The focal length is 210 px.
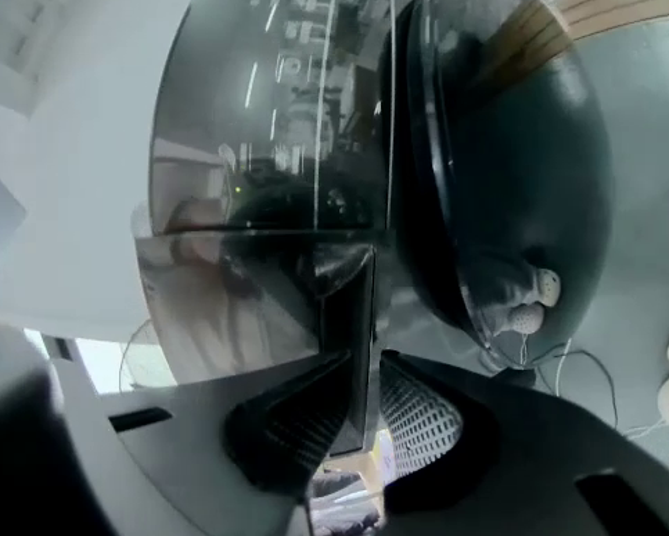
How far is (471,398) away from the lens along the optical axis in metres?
0.054

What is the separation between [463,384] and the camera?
2.52 inches

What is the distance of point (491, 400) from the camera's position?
5.0 centimetres

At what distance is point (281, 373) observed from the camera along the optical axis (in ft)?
0.275

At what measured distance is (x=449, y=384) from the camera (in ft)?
0.215

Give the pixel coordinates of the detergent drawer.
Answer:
(345, 291)

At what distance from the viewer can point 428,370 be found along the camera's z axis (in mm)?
80
